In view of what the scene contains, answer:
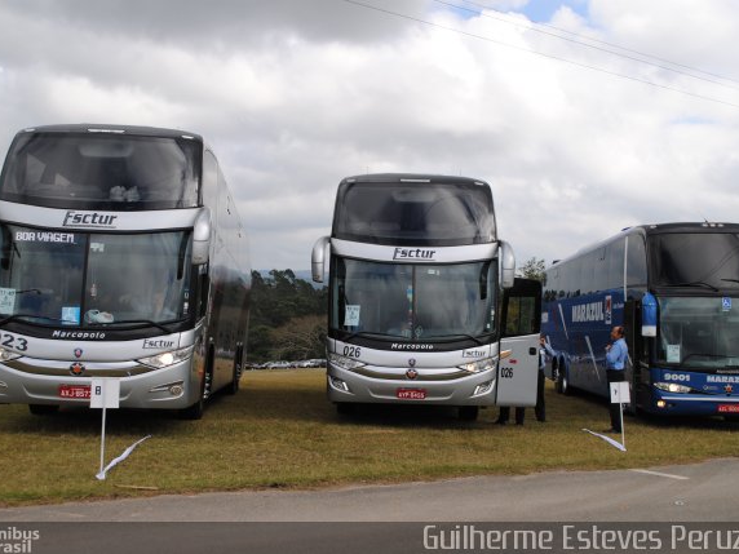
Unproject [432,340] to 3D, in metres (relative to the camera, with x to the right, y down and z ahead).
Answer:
(1.04, 1.05, 15.60)

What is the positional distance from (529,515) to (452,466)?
285 centimetres

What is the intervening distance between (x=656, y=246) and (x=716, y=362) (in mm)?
2436

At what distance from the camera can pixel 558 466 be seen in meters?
12.4

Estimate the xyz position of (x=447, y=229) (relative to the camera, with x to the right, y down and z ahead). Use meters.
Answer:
(1.33, -0.82, 16.06)

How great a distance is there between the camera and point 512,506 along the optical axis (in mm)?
9399

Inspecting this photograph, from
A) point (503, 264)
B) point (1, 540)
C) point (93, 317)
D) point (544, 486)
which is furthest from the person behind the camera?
point (503, 264)

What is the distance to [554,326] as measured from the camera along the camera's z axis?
93.9 feet

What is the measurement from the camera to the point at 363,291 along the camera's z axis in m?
15.8

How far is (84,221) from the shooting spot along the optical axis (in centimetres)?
1341

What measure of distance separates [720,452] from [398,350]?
204 inches

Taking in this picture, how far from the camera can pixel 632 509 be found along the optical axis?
9.37m

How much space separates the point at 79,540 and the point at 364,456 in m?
5.54

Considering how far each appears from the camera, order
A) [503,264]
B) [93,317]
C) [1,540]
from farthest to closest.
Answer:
1. [503,264]
2. [93,317]
3. [1,540]

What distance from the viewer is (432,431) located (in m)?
15.8

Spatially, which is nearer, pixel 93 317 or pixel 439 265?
pixel 93 317

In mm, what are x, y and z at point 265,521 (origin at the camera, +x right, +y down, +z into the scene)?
(-942, 2211, 8506)

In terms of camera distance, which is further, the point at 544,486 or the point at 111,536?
the point at 544,486

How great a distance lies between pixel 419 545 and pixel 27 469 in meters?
5.41

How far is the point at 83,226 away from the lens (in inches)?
527

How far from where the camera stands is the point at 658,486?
36.1 feet

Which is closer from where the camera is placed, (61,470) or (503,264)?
(61,470)

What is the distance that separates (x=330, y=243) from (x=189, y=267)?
320 centimetres
